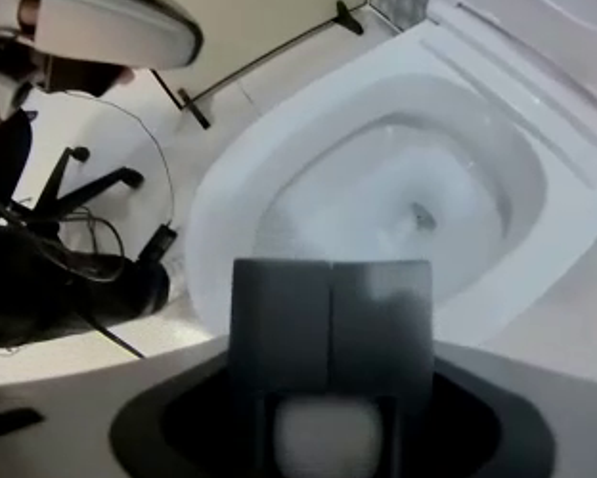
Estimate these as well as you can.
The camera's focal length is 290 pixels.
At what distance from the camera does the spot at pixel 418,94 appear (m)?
Somewhere near 0.346 meters.
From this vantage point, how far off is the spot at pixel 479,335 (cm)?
Looks like 22.1 centimeters.
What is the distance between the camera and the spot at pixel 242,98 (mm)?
908 millimeters.
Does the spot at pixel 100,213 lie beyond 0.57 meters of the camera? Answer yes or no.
Yes.
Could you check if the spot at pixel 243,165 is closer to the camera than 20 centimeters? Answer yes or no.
No.
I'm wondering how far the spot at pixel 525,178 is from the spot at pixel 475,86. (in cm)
13.2 centimeters
